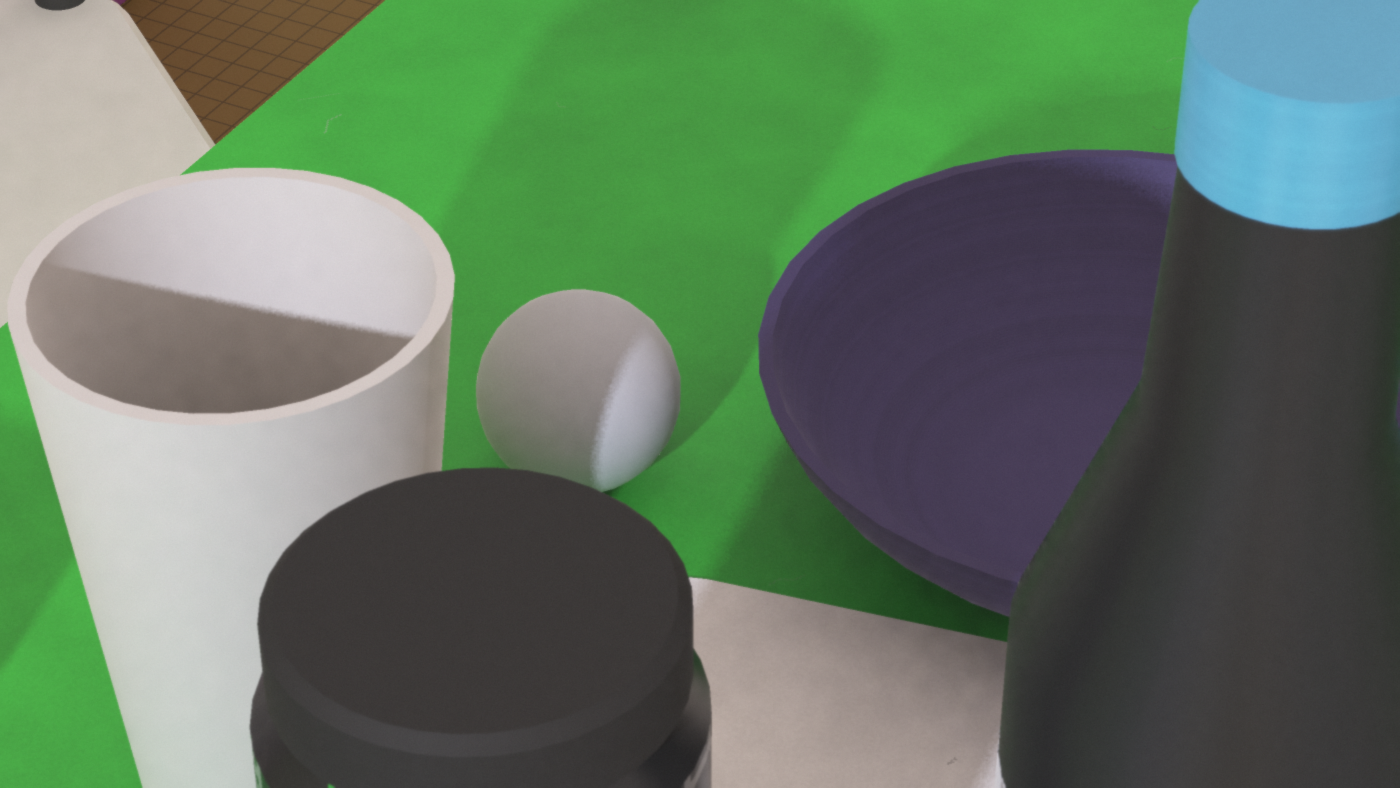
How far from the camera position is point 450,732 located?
1.279 ft

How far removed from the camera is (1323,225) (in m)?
0.363

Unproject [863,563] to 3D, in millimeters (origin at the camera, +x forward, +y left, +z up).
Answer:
(647, -34, -35)

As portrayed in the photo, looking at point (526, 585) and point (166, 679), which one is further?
point (166, 679)

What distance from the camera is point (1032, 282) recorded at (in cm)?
69.8

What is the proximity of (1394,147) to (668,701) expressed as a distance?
11.7cm

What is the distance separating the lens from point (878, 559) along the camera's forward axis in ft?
2.125

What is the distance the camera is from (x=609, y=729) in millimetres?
395

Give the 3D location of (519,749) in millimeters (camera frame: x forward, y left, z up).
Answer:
(390, 22, -44)

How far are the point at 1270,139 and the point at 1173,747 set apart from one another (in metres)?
0.084

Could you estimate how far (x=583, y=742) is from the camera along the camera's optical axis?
0.394 meters

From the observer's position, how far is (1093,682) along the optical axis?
0.403 m

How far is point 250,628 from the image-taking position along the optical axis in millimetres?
532

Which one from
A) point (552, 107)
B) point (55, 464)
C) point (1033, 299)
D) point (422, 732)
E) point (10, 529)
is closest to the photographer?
point (422, 732)

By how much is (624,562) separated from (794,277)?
250 mm

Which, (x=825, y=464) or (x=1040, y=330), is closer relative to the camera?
(x=825, y=464)

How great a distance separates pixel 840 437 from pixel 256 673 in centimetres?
15.9
